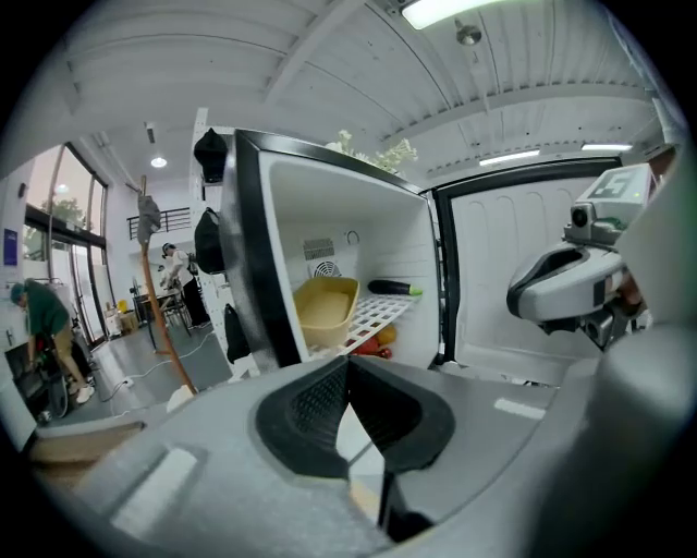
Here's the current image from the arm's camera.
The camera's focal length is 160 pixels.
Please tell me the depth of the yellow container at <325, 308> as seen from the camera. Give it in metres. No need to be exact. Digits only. 0.31
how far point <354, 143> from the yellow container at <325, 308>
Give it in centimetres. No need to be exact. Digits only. 284
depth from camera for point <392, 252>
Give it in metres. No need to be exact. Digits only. 0.46
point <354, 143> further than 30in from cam Yes
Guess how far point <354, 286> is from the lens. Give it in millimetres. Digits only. 348
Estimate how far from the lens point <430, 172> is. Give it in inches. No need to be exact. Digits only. 145
